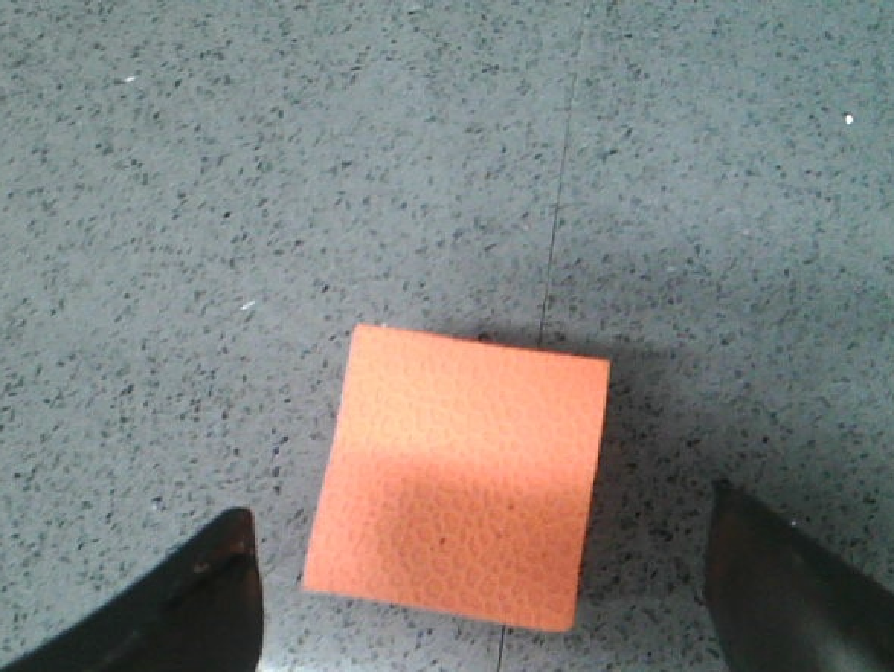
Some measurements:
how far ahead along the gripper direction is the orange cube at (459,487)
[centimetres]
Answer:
Roughly 4.9 centimetres
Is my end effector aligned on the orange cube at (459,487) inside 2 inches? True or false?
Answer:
True
